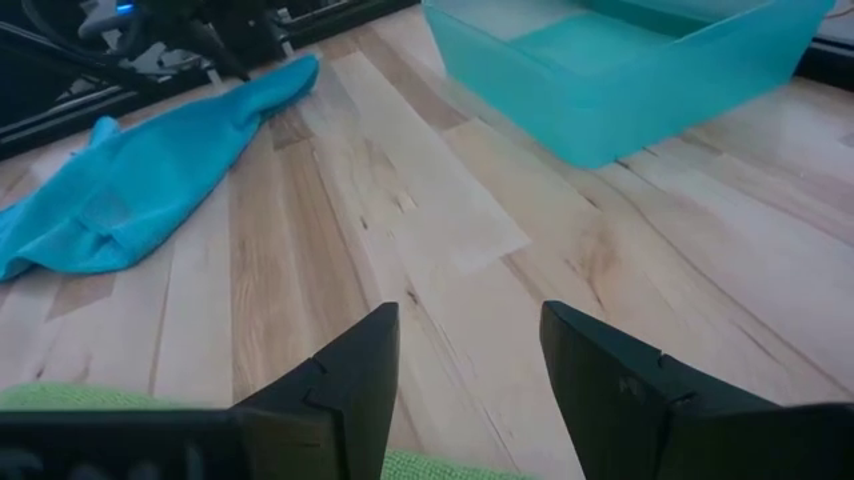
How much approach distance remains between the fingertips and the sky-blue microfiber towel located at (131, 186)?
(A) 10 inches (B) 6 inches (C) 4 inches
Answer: A
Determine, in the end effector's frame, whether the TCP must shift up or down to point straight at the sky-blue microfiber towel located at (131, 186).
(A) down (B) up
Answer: A
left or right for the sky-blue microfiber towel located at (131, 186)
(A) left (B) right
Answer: A
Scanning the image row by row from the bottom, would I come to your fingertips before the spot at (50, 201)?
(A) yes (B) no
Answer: A
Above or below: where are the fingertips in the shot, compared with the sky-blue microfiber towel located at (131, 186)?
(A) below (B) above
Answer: A
